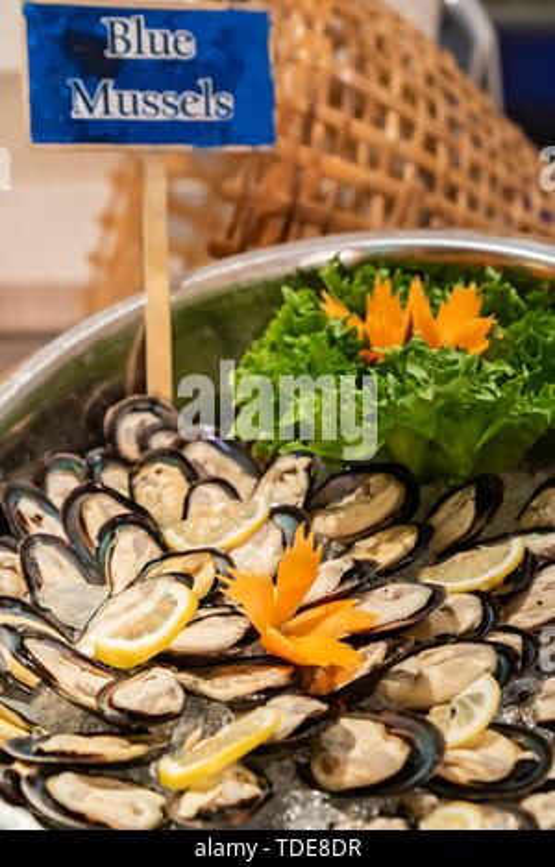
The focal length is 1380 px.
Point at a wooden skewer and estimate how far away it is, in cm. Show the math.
Location: (158, 278)
Opposite edges: (154, 154), (160, 396)
Apparent span = √((160 - 154)² + (396 - 154)²) = 242 px
True span ≈ 14.8 cm
Distance from the camera = focal length × true span / apparent span = 1380 × 14.8 / 242 = 84.4 cm
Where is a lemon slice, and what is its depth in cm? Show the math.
Location: (219, 749)
Opposite edges: (161, 782), (278, 716)
Apparent span = √((278 - 161)² + (782 - 716)²) = 134 px
True span ≈ 5.6 cm
Distance from the camera = focal length × true span / apparent span = 1380 × 5.6 / 134 = 57.7 cm
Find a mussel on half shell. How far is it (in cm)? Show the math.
Location: (93, 801)
Opposite edges: (23, 790), (163, 812)
Apparent span = √((163 - 23)² + (812 - 790)²) = 142 px
True span ≈ 5.9 cm
Distance from the camera = focal length × true span / apparent span = 1380 × 5.9 / 142 = 57.3 cm
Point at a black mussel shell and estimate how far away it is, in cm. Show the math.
Location: (500, 651)
Opposite edges: (407, 649), (518, 662)
Apparent span = √((518 - 407)² + (662 - 649)²) = 112 px
True span ≈ 5.1 cm
Distance from the camera = focal length × true span / apparent span = 1380 × 5.1 / 112 = 62.8 cm
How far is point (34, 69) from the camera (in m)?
0.783
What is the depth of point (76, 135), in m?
0.793
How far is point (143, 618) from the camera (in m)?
0.637
